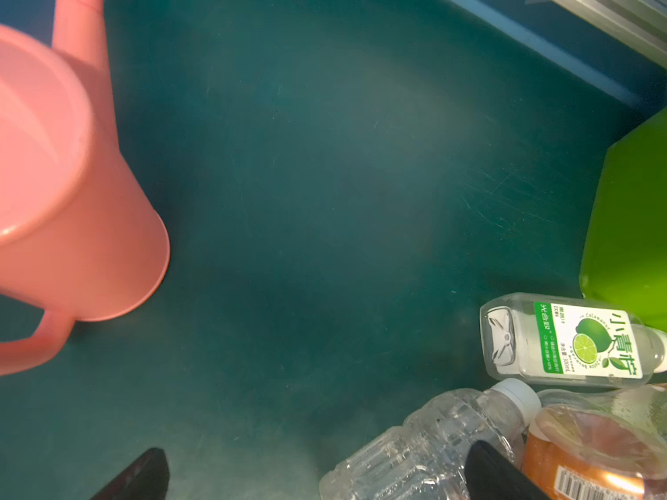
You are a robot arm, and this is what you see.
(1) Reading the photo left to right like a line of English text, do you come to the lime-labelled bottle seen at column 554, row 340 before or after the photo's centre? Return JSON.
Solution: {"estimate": "after"}
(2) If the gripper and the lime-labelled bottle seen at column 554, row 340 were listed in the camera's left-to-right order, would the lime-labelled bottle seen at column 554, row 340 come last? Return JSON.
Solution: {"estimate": "yes"}
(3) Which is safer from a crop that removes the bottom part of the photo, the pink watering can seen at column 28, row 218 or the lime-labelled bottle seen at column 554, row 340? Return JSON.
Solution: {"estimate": "the pink watering can"}
